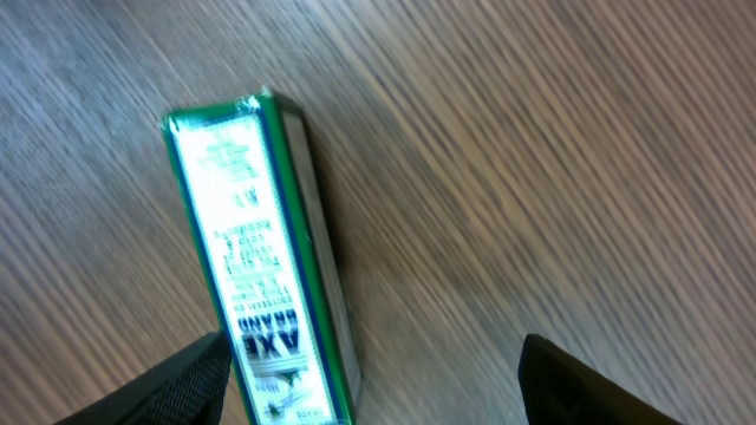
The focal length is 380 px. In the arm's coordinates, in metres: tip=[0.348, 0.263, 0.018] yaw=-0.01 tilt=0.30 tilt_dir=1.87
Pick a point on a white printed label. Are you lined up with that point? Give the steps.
White printed label: pixel (225, 157)
Spot straight below the gripper: (382, 306)
Offset right in the picture ≈ -0.036 m
Offset up in the picture ≈ 0.048 m
Picture right, in the arm's axes = (cos(yaw), sin(yaw)) = (cos(-0.01), sin(-0.01)) = (1.000, -0.010)
Picture up, in the arm's axes = (-sin(yaw), cos(yaw)) = (0.010, 1.000)
Move = offset right × picture right + offset up × picture up = -0.036 × (1.000, -0.010) + 0.048 × (0.010, 1.000) = (-0.036, 0.048) m
New position = tip + move = (0.348, 0.263) + (-0.036, 0.048) = (0.312, 0.311) m
Length of the move = √((-0.036)² + 0.048²) = 0.060 m
Lined up (within 0.02 m)? 0.060 ≥ 0.02, so no
